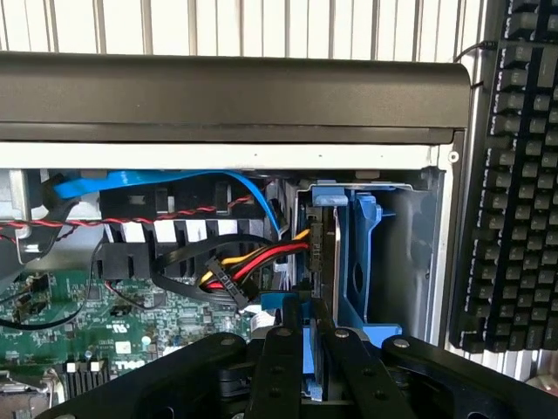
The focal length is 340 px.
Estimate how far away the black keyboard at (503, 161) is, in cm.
31.4
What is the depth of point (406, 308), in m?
0.207
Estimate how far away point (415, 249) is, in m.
0.200
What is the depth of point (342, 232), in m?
0.215
